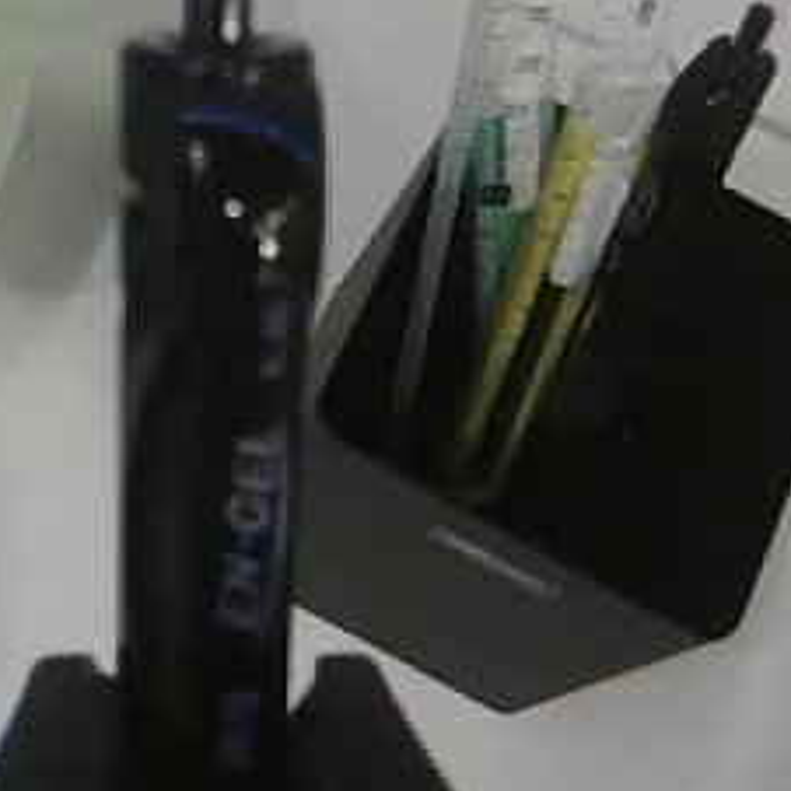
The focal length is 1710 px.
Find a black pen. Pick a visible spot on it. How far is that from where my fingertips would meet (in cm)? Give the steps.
Where the fingertips would meet: at (190, 706), depth ≈ 12.1 cm
Black pen: at (222, 99), depth ≈ 9.8 cm
Forward = object depth - fingertip depth = 9.8 - 12.1 = -2.3 cm
Right of the fingertips ≈ 0.2 cm
Down from the fingertips ≈ -4.0 cm
Straight-line distance = √(forward² + right² + down²) = √((-2.3)² + 0.2² + (-4.0)²) = 4.6 cm
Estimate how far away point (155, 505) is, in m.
0.10
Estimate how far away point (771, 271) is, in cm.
29.9
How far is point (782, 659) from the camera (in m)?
0.37
